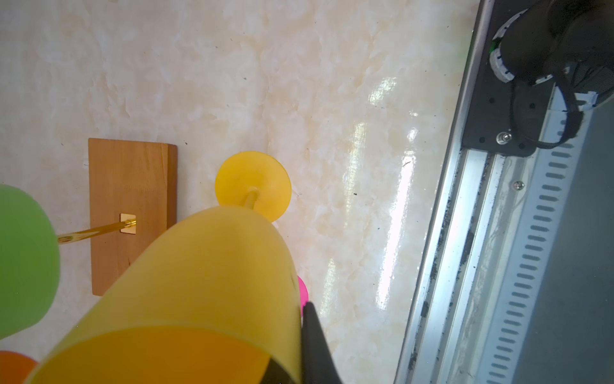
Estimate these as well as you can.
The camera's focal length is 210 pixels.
What distance separates the spot at [492, 317] from the camera?
A: 16.8 cm B: 26.1 cm
-> B
Could you estimate how far the spot at [463, 225] is from the camera?
A: 25.9 cm B: 12.2 cm
-> A
Find the distance between the spot at [188, 159] and the camera.
A: 16.1 cm B: 29.9 cm C: 55.3 cm D: 8.7 cm
-> B
Compute the depth of the spot at [461, 38] in camera coordinates.
A: 89.3 cm B: 46.5 cm C: 12.6 cm D: 24.2 cm
-> D
What is the Euclidean distance between the spot at [375, 341] and the spot at [492, 317]?
A: 9.2 cm B: 14.3 cm
-> B
How far into the scene is the spot at [337, 143], counting from the camera?
A: 92.8 cm B: 172.0 cm C: 50.0 cm D: 27.0 cm
-> D
what is distance of the spot at [292, 200] to the camera
A: 15.7 cm B: 28.3 cm
-> B
What's the distance to the spot at [375, 341] from the camera position?
A: 28.6 cm B: 80.7 cm C: 48.0 cm
-> A
